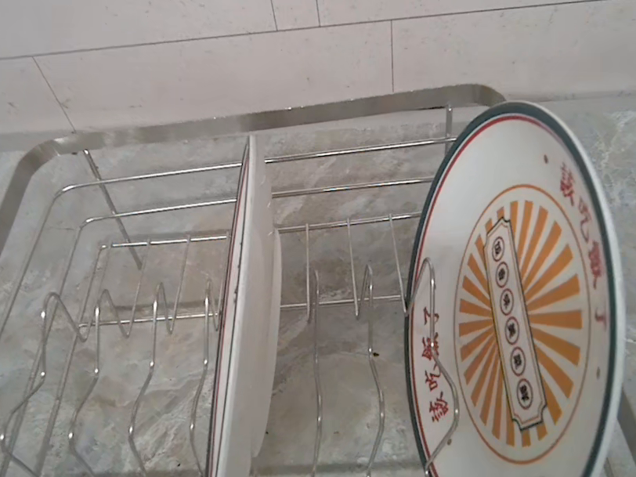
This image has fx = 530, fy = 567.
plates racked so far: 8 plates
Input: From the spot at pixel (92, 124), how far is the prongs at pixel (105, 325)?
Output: Roughly 246 mm in a straight line.
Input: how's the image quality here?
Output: it's a bit soft and washed out, but the main things are easy to make out.
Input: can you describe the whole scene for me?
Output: a metal wire dish rack sits on a grey, marbled surface in front of a pale tiled wall. two plates stand upright in it, one seen nearly edge-on and the other showing an orange sunburst design with red chinese characters. the rest of the rack looks empty.
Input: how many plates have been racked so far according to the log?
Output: the log says 8 plates have been racked so far.
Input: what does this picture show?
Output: it shows a wire dish rack on a stone-look counter with a couple of plates standing in it.
